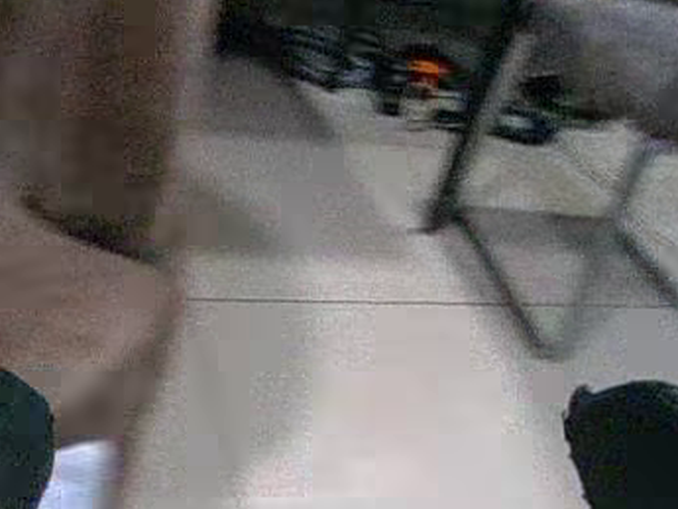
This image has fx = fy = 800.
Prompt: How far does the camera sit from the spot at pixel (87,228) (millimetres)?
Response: 552mm.

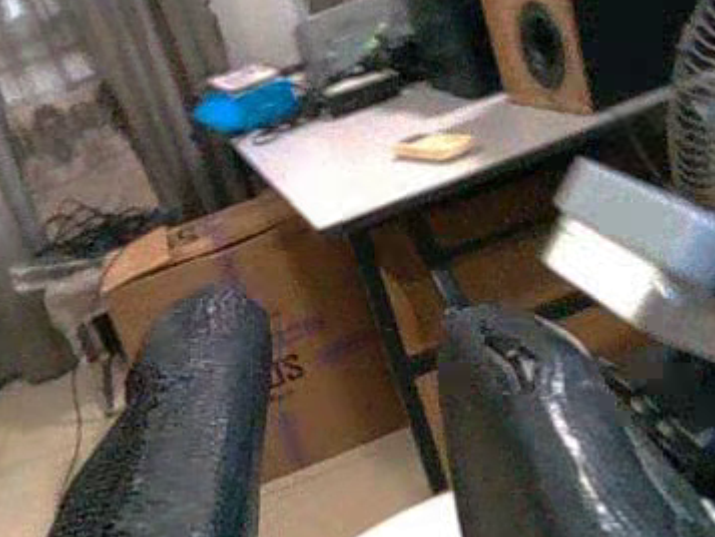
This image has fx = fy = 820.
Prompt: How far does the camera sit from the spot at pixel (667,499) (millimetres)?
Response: 64mm.

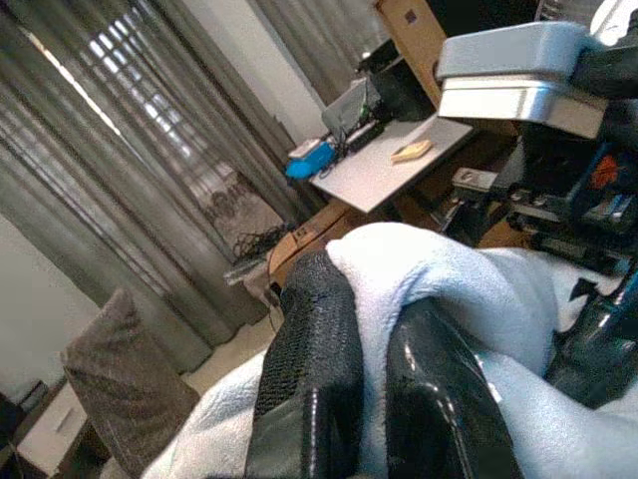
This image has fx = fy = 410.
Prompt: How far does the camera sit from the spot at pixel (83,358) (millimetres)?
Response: 922mm.

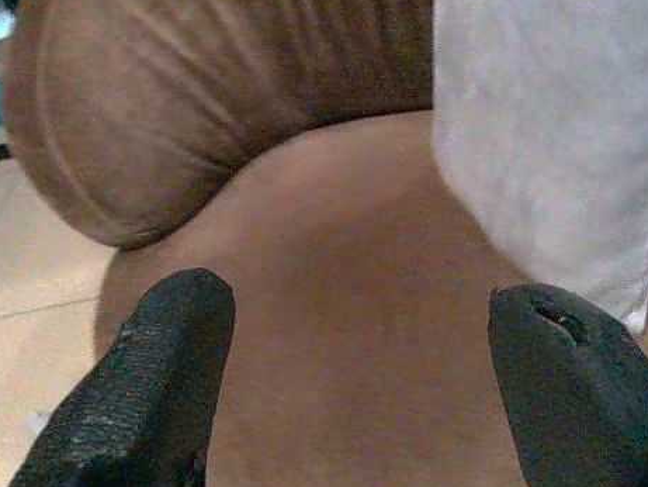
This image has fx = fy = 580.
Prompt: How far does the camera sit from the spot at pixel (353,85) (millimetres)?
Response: 723mm.

